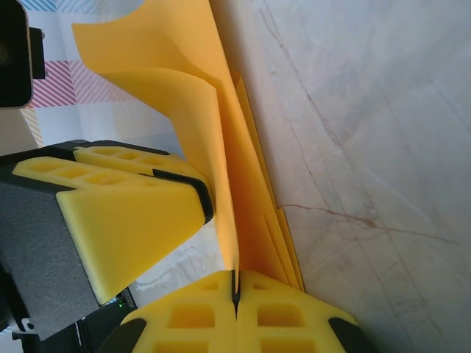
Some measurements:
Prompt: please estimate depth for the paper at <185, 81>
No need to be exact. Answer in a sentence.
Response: The paper at <185, 81> appears at a camera distance of 4 inches.

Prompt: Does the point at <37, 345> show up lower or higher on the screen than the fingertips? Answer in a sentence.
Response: In the frame, the point at <37, 345> appears lower than the fingertips.

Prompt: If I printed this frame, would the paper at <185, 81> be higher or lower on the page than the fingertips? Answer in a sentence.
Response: The paper at <185, 81> is higher in the frame.

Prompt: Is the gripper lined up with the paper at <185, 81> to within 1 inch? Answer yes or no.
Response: No

